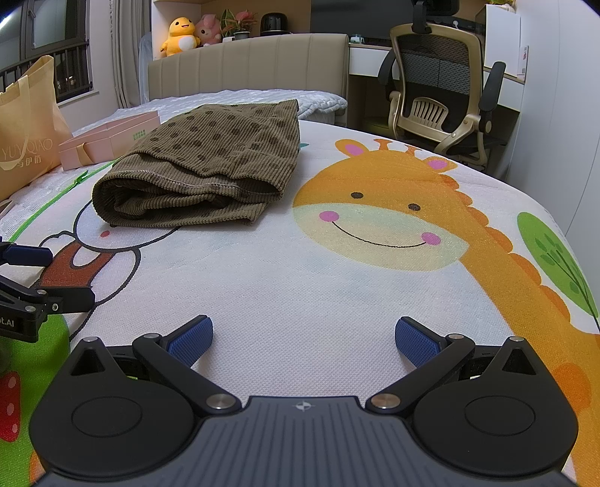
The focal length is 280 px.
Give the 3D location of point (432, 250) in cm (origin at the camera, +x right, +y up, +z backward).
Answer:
(11.0, 0.5, -22.6)

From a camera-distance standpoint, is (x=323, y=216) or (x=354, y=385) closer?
(x=354, y=385)

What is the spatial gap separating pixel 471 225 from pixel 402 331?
6.97 inches

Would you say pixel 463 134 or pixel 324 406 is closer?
pixel 324 406

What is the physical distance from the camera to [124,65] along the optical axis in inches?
69.37

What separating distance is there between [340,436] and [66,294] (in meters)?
0.199

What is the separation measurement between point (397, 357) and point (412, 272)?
78 mm

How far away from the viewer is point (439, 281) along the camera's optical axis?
7.77 inches

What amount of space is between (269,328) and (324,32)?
1840 mm

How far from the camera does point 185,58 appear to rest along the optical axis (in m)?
1.381

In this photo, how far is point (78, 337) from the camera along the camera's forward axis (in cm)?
14.9

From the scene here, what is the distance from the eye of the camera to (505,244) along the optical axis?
229 millimetres

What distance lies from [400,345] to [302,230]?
0.137 metres

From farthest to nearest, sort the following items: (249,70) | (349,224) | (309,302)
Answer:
(249,70) > (349,224) > (309,302)

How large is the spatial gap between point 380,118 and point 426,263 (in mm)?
1578

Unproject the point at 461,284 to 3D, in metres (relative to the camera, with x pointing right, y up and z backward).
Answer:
(0.121, -0.021, -0.194)

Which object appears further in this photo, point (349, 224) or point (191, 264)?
point (349, 224)

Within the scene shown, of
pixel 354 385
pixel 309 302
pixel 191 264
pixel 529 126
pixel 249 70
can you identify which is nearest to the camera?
pixel 354 385

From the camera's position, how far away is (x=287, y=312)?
7.00 inches

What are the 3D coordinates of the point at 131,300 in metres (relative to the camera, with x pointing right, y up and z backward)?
(-0.128, -0.033, -0.180)

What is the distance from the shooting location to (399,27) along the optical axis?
2.761 ft

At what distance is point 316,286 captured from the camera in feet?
0.645

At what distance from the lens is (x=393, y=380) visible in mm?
139
